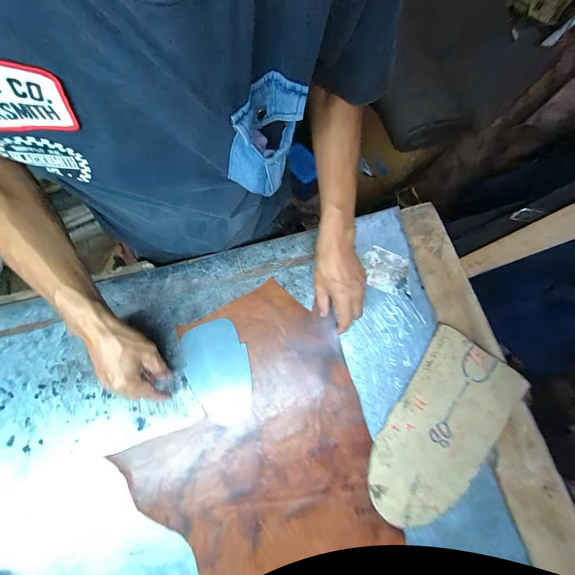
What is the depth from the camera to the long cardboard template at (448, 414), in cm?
39.0
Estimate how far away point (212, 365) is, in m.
0.407
